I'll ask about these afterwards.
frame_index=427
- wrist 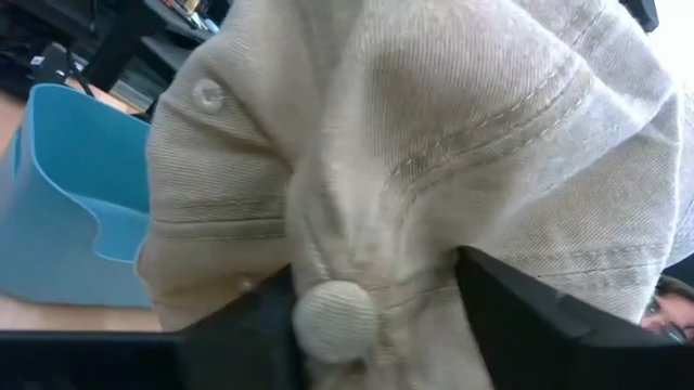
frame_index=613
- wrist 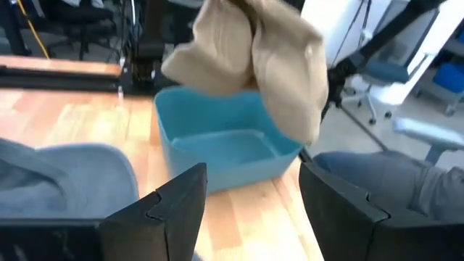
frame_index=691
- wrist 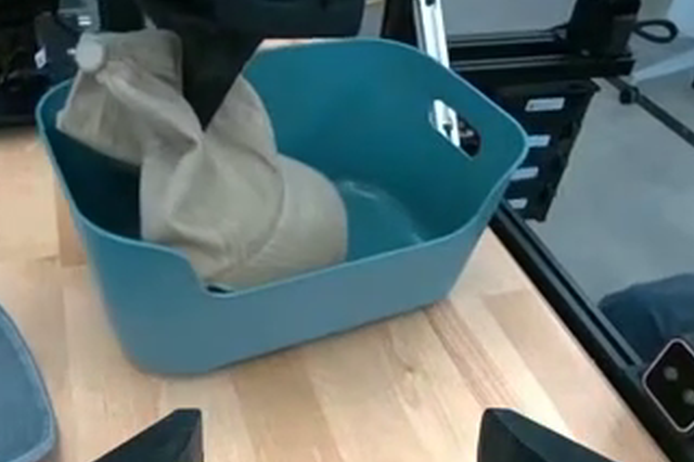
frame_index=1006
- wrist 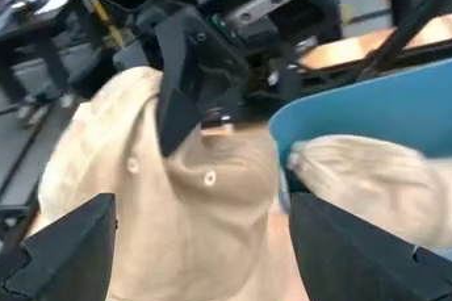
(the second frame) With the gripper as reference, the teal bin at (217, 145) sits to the left.
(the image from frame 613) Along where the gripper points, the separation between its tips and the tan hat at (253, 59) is 13 cm.
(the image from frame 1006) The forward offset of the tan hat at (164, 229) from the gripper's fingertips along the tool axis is 9 cm.
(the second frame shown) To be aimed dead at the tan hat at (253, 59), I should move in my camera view up.
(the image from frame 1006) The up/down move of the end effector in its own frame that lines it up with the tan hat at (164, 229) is 6 cm down.
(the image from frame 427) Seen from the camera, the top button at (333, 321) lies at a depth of 7 cm.
